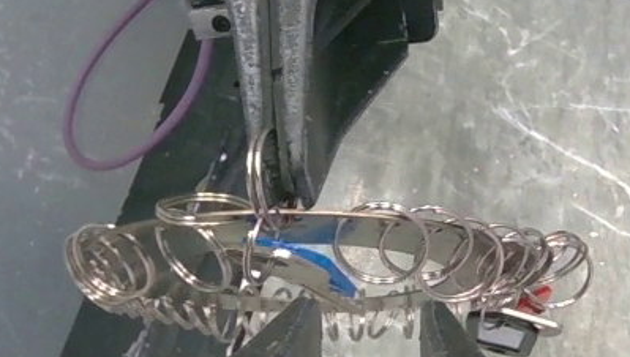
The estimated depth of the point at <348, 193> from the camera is 0.484 meters.
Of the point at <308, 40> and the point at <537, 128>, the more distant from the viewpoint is the point at <537, 128>.
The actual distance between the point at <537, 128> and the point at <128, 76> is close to 0.314 meters.
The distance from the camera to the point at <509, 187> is 0.456 meters.
